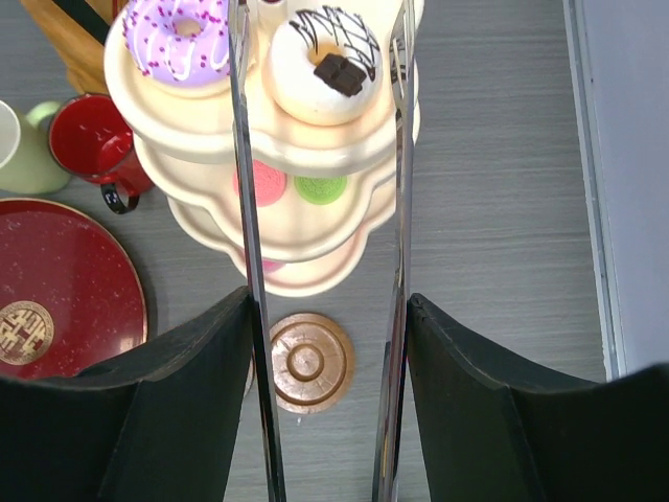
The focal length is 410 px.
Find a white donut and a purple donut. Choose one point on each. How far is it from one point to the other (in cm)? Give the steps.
White donut: at (300, 93), depth ≈ 22.0 cm
Purple donut: at (186, 62), depth ≈ 21.1 cm
Gap across the image ≈ 6.0 cm
Depth gap = 22.0 - 21.1 = 0.9 cm
Distance = √(gap across the image² + depth gap²) = √(6.0² + 0.9²) = 6.1 cm
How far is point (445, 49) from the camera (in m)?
0.52
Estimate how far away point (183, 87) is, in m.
0.22
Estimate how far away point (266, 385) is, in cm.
14.6
